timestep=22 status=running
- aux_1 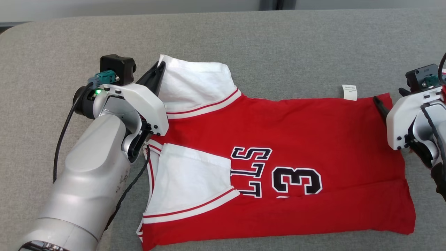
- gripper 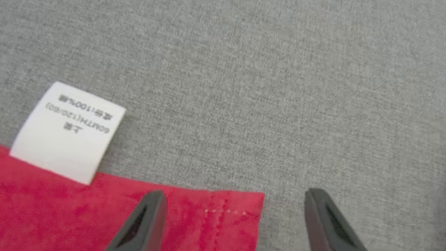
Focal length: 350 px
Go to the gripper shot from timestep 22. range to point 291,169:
13 centimeters.
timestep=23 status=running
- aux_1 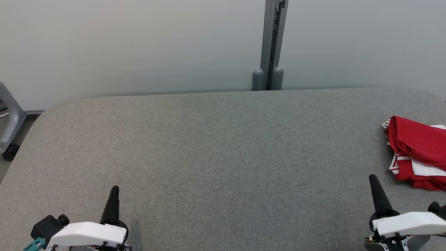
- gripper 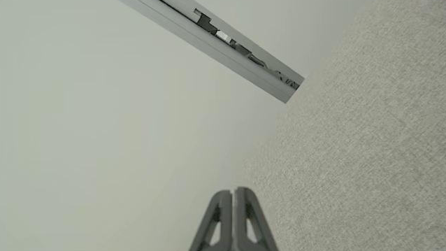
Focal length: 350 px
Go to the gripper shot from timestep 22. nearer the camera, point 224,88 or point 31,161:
Point 31,161.
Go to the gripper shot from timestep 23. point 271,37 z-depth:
65 centimeters.
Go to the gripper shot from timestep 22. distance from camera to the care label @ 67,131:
11 centimeters.
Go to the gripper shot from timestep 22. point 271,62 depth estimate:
15 centimeters.
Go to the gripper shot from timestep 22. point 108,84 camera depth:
13 centimeters.
